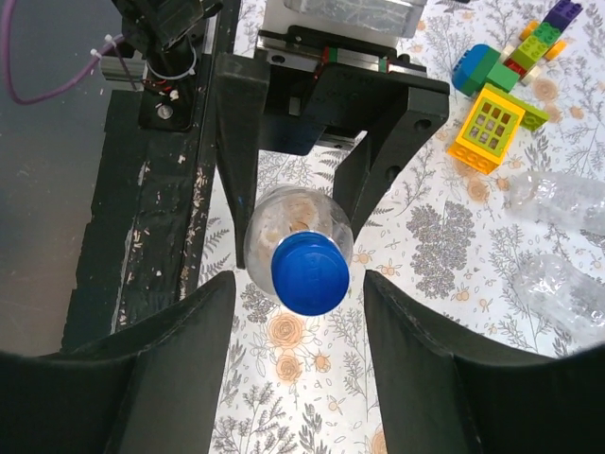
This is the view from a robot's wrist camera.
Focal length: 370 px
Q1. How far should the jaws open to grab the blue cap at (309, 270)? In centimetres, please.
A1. About 2.8 cm

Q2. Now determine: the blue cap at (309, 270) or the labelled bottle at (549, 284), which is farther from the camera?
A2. The labelled bottle

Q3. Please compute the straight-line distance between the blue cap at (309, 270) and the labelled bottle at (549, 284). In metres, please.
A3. About 0.450 m

